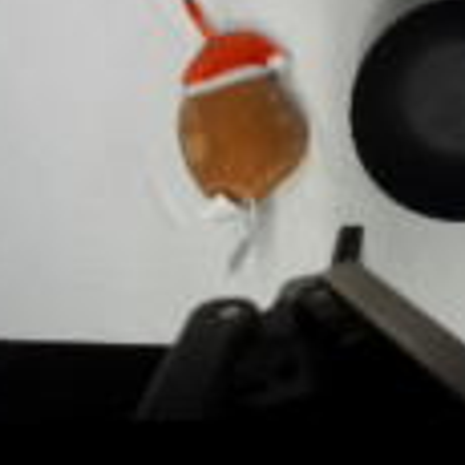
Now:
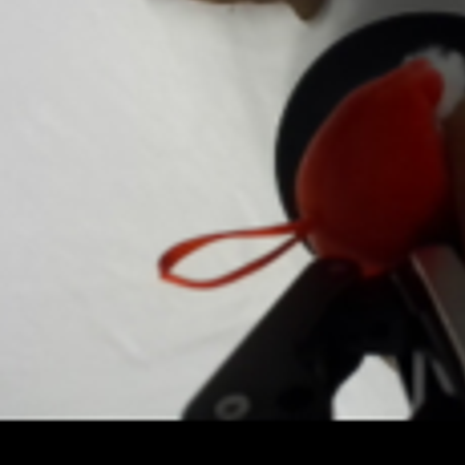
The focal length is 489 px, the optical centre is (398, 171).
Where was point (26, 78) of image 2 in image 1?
out of view
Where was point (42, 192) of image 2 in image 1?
[138, 59]
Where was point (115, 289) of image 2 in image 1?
[173, 156]
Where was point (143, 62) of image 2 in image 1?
out of view
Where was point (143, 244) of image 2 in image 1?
hidden
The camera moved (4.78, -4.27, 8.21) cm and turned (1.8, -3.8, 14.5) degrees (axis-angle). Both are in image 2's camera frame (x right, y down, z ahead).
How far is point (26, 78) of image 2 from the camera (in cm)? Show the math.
In image 1: out of view, so can't triangulate
Estimated depth ~ 33.1 cm
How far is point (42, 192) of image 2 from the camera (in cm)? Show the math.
In image 1: (138, 59)
Lens distortion: small
Without the rotation = (138, 59) rotated by (-1.8, 3.8, -14.5) degrees = (162, 140)
Shift in x = 162 - 42 = 120 px
Pixels from centre = 162 - 398 = -236 px
Depth = (focal length * move right - pixels from centre * move ahead) / shift = (489 * 4.78 - (-236) * 8.21) / 120 = (2337.42 - (-1937.56)) / 120 = 4274.98 / 120 = 35.6 cm
